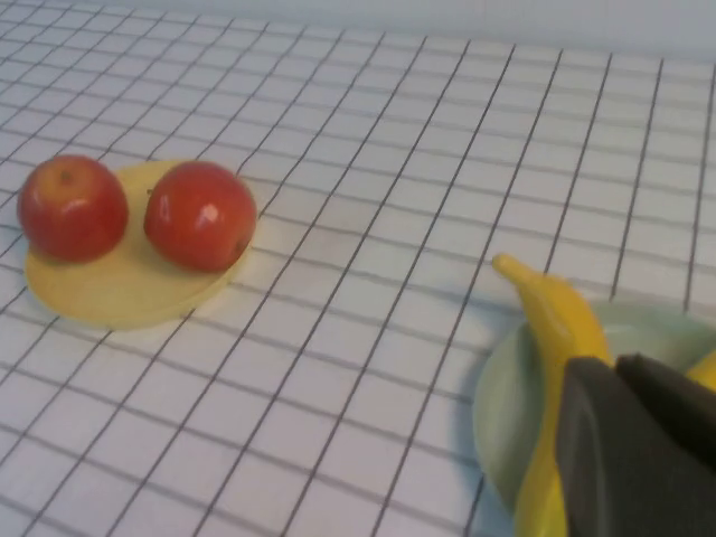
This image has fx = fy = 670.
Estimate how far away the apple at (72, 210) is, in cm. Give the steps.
Actual size ≈ 8.0 cm
Edge pixels: (72, 154), (72, 261)
Size in pixels = 261 − 154 = 107 px
Depth = focal length × actual size / size in pixels = 670 × 8.0 / 107 = 50.1 cm
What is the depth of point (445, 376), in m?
0.440
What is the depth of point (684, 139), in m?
0.580
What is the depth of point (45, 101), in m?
0.668
